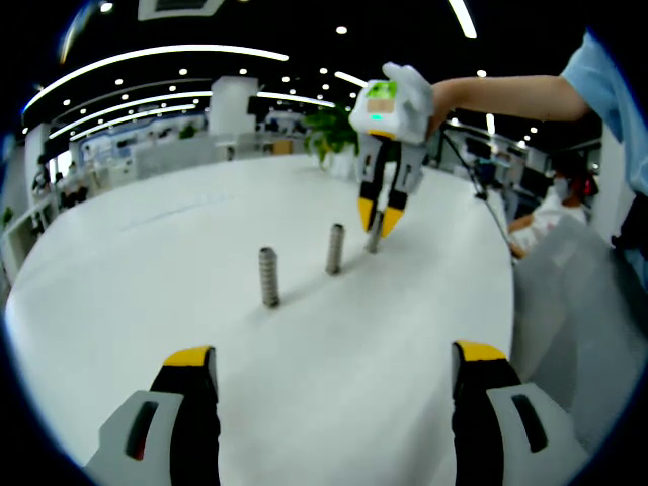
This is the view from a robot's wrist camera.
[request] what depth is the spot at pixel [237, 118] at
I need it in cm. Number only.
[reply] 377.3
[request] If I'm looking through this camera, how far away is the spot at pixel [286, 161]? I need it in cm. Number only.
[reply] 97.2
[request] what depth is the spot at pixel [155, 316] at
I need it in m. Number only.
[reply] 0.148
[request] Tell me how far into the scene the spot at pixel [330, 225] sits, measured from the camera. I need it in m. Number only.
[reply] 0.357
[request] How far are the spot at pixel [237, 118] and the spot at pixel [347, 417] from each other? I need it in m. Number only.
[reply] 5.116
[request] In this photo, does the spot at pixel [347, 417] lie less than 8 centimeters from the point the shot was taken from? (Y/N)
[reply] N
